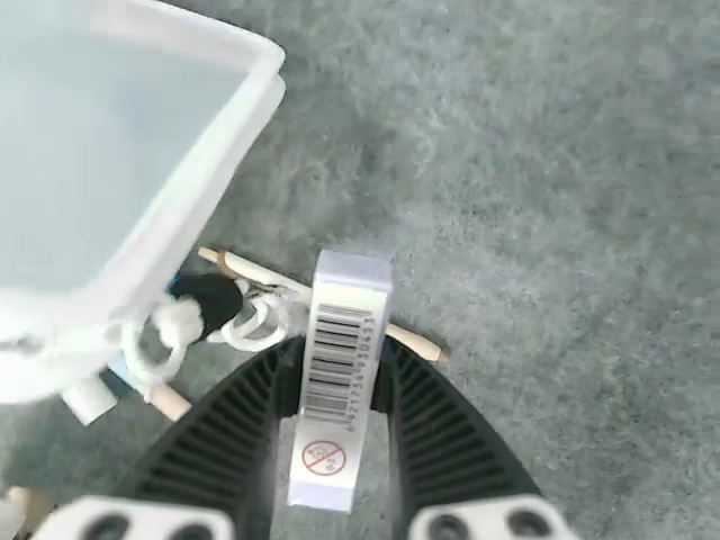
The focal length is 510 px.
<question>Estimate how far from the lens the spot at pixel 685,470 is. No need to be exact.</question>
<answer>Approx. 273 millimetres</answer>
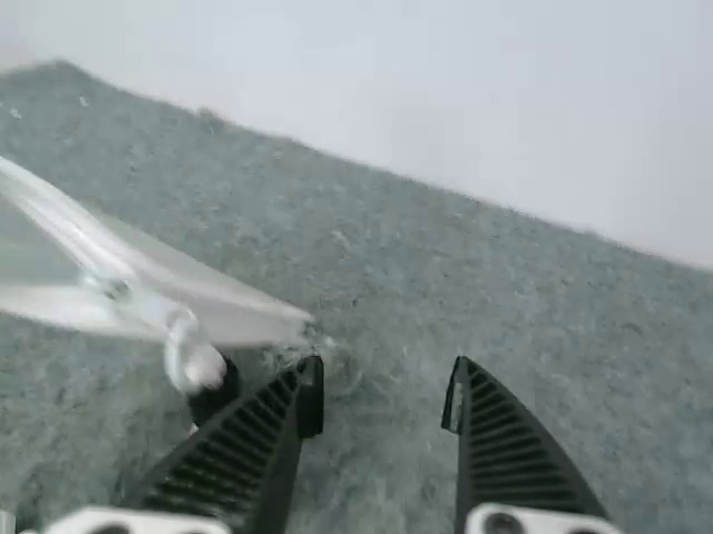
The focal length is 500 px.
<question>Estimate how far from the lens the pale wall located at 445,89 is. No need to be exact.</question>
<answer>Approx. 395 millimetres</answer>
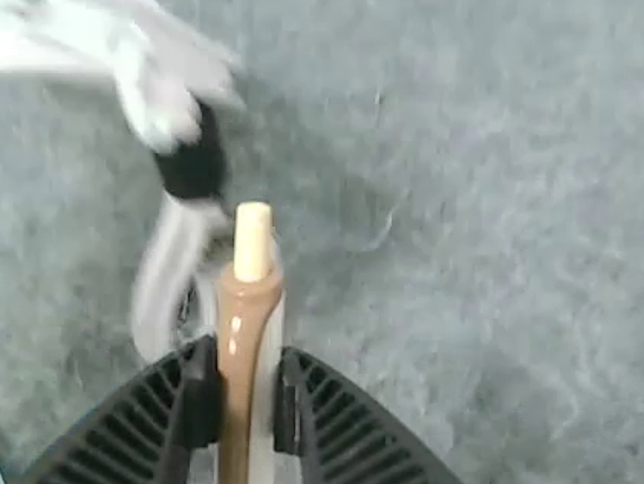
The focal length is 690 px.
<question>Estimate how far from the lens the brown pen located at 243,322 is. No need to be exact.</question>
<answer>Approx. 116 millimetres</answer>
